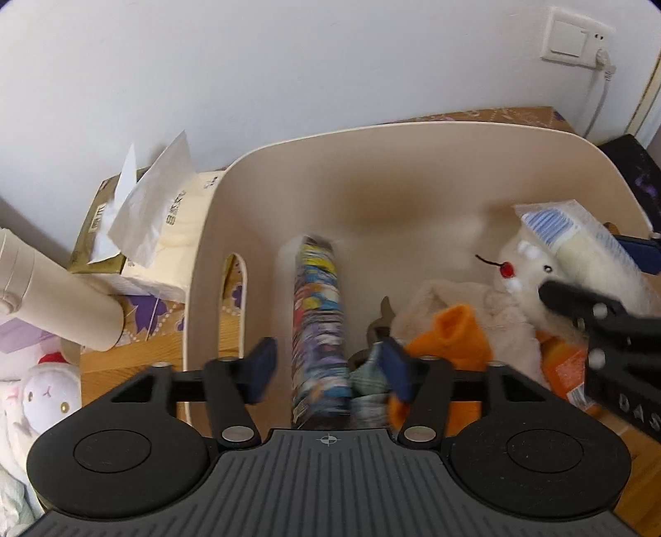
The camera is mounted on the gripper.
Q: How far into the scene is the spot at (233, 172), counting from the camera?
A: 20.3 cm.
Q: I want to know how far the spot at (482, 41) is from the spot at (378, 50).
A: 15.0 cm.
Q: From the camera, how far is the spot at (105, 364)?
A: 28.8 cm.
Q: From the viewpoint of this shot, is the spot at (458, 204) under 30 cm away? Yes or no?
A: Yes.
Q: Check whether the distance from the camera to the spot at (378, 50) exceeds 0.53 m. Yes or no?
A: No.
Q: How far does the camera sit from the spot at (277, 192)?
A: 23.5 cm.
